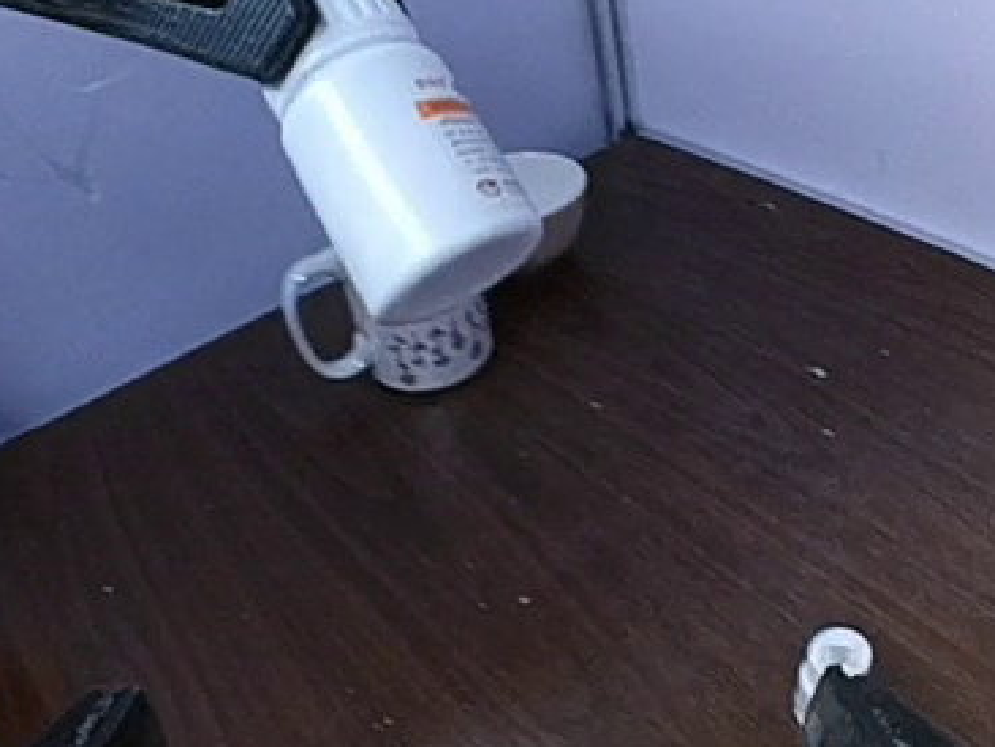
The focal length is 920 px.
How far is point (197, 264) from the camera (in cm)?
75.4
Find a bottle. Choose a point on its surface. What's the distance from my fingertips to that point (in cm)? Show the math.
Where the fingertips would meet: at (483, 742), depth ≈ 9.2 cm
Bottle: at (428, 213), depth ≈ 13.8 cm
Ahead = object depth - fingertip depth = 13.8 - 9.2 = 4.6 cm
Right of the fingertips ≈ -0.8 cm
Down from the fingertips ≈ -6.0 cm
Total distance = sqrt(ahead^2 + right^2 + down^2) = sqrt(4.6^2 + (-0.8)^2 + (-6.0)^2) = 7.6 cm
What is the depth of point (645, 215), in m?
0.754
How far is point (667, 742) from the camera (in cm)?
35.6
